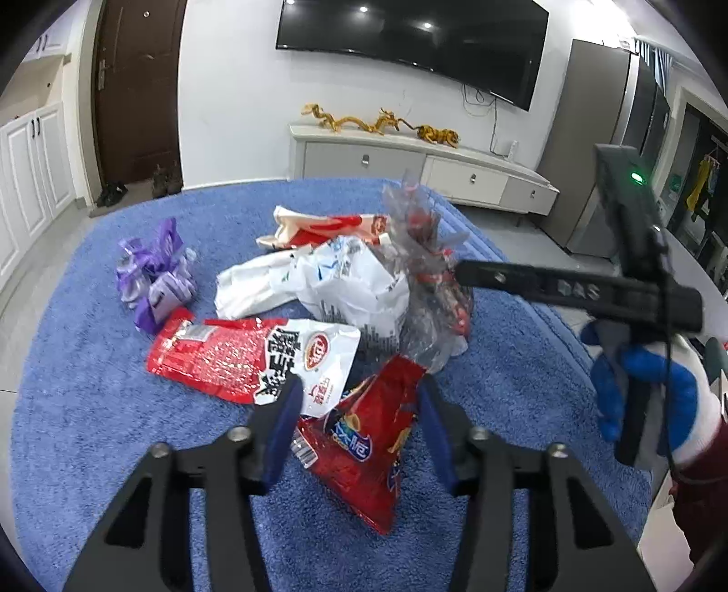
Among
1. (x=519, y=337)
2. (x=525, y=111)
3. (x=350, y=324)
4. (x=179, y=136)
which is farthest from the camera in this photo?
(x=525, y=111)

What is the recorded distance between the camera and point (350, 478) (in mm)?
107

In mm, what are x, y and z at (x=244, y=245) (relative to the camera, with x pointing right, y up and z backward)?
(-119, 63, -265)

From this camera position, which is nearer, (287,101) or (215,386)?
(215,386)

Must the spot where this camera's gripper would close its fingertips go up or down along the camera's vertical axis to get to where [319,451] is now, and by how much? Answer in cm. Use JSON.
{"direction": "down", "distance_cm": 3.1}

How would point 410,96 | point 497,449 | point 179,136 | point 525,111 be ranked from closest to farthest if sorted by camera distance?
point 497,449, point 179,136, point 410,96, point 525,111

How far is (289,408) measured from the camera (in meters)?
0.095

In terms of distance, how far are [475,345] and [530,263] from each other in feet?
4.756

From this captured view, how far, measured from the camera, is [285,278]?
0.686ft

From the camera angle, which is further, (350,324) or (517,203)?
(517,203)

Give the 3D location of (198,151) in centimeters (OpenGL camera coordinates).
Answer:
(-84.0, 80.7, -110.6)

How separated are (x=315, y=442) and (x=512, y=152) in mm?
2097

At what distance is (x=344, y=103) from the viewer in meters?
1.147

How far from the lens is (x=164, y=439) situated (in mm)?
123

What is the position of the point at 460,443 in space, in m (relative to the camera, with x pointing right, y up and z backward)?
(0.030, -0.041, -0.073)

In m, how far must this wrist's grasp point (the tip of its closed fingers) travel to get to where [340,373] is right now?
0.020

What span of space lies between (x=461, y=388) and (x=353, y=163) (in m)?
1.187

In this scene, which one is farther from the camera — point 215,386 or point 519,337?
point 519,337

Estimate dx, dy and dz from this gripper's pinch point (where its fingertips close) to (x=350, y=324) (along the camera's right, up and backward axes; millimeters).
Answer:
(-6, 24, -39)

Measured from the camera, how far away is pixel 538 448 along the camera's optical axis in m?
0.152

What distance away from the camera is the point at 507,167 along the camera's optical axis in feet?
4.459

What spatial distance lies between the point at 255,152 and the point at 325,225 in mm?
1313

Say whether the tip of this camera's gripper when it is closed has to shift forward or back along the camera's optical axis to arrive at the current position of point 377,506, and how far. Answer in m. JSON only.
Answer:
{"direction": "back", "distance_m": 0.027}

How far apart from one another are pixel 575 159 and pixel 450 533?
2235 mm

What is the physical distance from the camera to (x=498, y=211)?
1.809m

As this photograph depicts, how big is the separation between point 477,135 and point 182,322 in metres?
1.886

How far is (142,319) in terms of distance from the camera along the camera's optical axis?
0.533 feet
